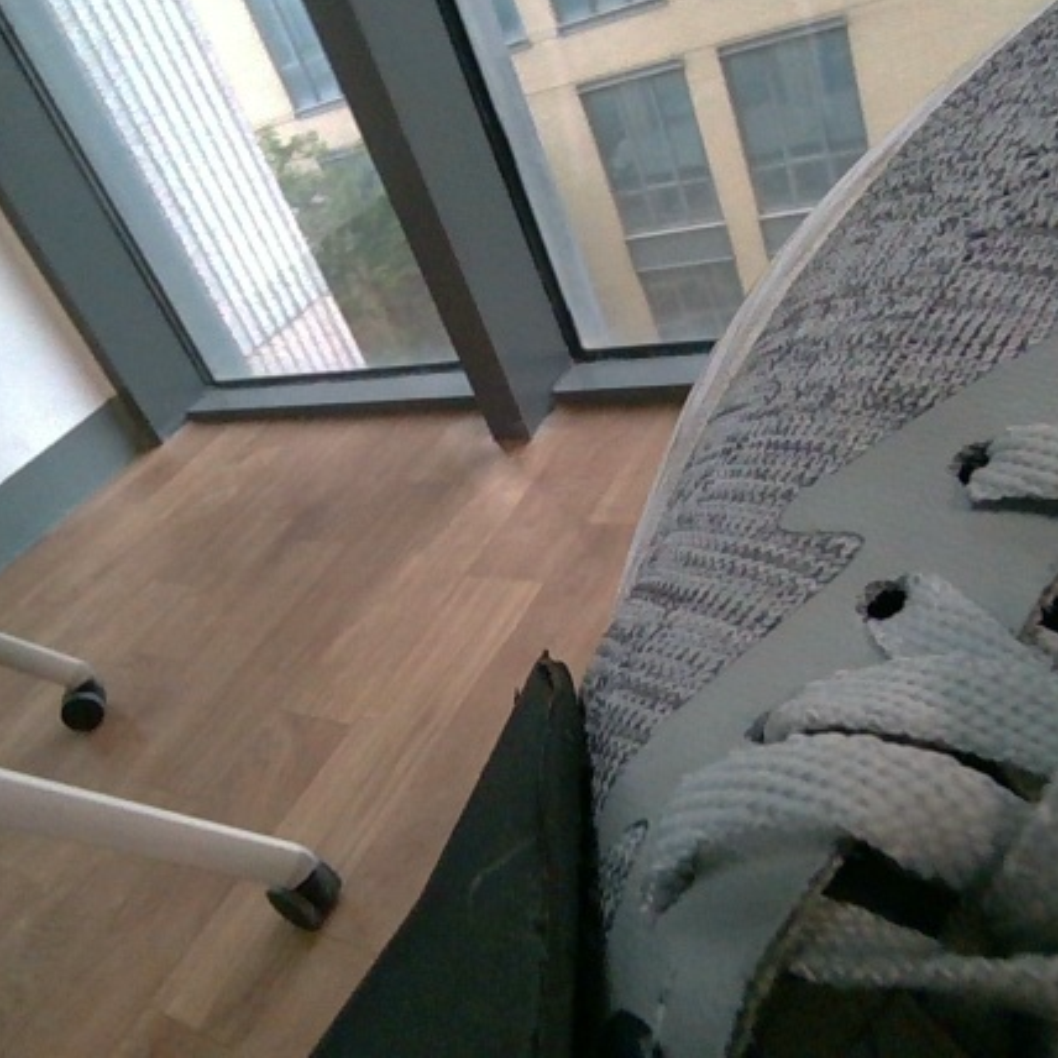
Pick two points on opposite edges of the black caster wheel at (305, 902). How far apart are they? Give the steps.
Actual size ≈ 5.1 cm
Opposite edges: (282, 915), (339, 885)
Size in pixels = √((339 − 282)² + (915 − 885)²) = 64 px
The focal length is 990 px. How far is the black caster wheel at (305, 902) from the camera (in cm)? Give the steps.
Depth = focal length × actual size / size in pixels = 990 × 5.1 / 64 = 78.9 cm
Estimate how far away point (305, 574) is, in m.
1.33
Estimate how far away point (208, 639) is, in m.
1.27
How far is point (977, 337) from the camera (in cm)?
8.3
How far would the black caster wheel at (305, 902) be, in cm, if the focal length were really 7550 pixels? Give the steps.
Depth = focal length × actual size / size in pixels = 7550 × 5.1 / 64 = 601.6 cm
